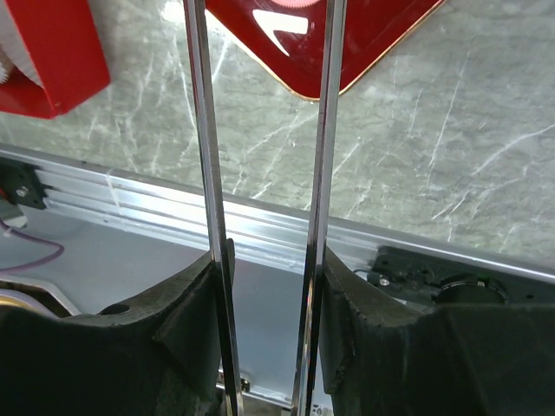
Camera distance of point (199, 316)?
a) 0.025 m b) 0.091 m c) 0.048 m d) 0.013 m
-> b
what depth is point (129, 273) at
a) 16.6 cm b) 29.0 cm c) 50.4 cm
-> c
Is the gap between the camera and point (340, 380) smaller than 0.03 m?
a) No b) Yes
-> a
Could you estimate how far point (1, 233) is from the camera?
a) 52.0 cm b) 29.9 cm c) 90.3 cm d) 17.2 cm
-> a
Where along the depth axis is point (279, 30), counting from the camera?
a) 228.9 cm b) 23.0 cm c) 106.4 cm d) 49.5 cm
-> b
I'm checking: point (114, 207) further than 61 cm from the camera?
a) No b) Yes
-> a
